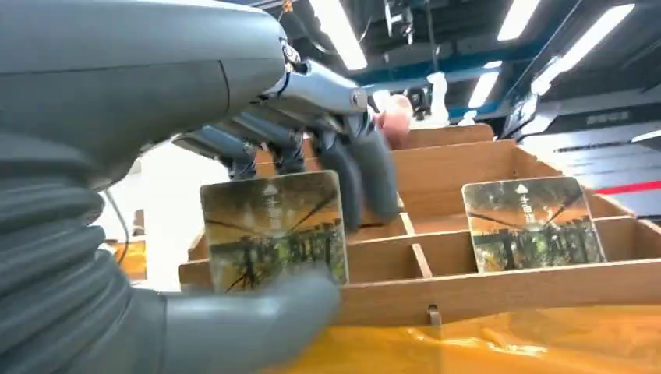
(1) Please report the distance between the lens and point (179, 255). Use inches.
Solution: It's roughly 24.5 inches from the lens.
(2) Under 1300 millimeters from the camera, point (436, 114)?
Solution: No
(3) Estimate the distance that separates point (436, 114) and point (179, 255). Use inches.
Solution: That's roughly 70.3 inches.
